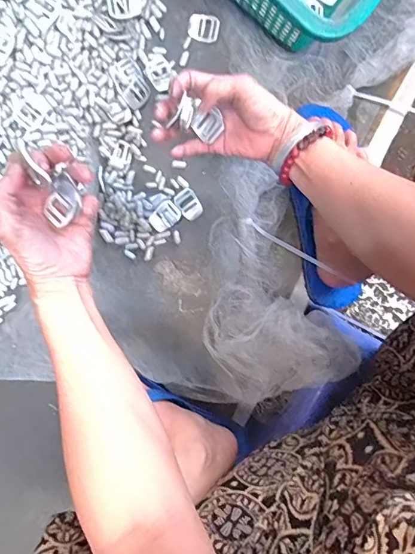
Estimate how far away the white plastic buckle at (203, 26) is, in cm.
52.0
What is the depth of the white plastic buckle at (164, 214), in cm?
54.5
